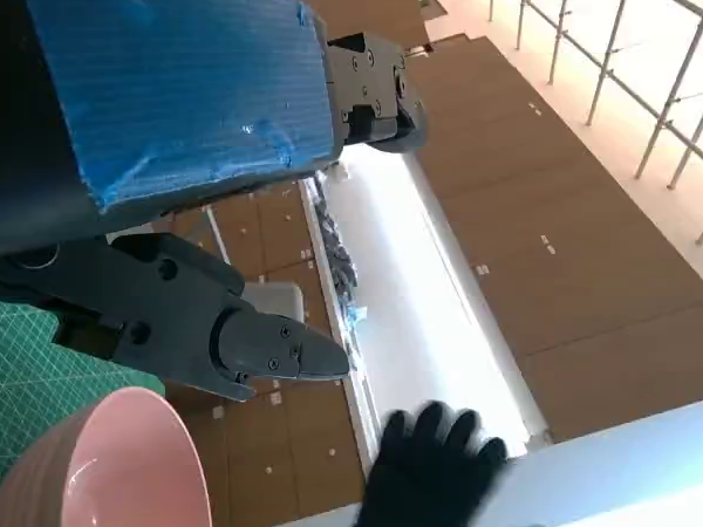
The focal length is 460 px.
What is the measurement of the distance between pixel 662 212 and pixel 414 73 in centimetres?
192.5

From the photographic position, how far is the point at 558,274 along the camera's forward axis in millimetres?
2165

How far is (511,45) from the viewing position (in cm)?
382.0

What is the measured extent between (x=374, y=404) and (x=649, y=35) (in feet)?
9.220

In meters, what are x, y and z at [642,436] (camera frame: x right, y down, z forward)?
(0.602, 0.357, 0.948)

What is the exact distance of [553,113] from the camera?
9.351ft

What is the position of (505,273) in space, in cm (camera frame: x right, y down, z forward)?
(74.9, 4.8, 224.0)

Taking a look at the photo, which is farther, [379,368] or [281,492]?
[379,368]

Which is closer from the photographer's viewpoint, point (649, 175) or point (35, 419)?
point (35, 419)

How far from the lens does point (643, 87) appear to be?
115.92 inches

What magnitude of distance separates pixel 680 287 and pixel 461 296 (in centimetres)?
93.9

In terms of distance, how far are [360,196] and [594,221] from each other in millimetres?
1429

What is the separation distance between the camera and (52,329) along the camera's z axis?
1.390 ft

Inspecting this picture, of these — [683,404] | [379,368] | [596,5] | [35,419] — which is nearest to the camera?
[35,419]

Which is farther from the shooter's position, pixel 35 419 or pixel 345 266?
pixel 345 266

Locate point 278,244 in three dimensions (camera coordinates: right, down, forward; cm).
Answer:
(-39.7, -10.5, 249.0)

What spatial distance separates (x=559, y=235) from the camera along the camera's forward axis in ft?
7.514

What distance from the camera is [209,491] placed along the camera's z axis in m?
1.773

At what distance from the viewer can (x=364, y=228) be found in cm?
290.8

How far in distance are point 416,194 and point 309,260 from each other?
93.7cm

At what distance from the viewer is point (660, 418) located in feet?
3.157

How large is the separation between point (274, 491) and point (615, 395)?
136.8cm

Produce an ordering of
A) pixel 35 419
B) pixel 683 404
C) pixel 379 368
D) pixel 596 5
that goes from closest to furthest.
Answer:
pixel 35 419
pixel 683 404
pixel 379 368
pixel 596 5
